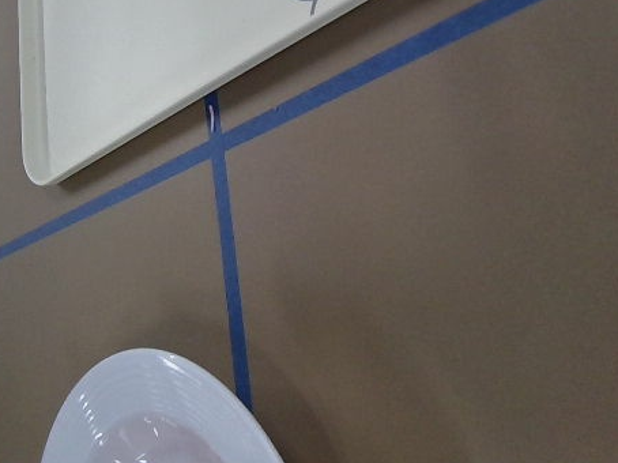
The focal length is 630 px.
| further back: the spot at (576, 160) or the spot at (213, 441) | The spot at (213, 441) |
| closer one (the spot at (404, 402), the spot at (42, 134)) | The spot at (404, 402) |
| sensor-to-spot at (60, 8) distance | 446 mm |
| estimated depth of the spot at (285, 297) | 286 mm |
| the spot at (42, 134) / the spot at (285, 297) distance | 261 mm |
